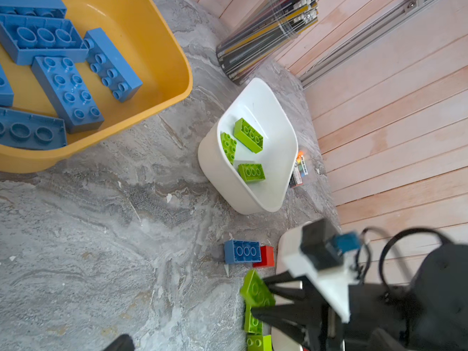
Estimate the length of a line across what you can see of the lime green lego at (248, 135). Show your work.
Real span ≈ 7.4 cm
Opposite edges: (235, 124), (262, 148)
Span in pixels = √((262 - 235)² + (148 - 124)²) = 36 px
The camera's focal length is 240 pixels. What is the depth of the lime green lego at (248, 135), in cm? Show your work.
Distance from the camera = focal length · real span / span in pixels = 240 · 7.4 / 36 = 49.3 cm
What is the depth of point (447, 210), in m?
0.677
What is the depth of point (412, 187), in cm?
72.3
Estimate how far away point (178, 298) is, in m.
0.293
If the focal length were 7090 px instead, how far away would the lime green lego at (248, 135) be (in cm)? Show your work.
Distance from the camera = focal length · real span / span in pixels = 7090 · 7.4 / 36 = 1457.4 cm
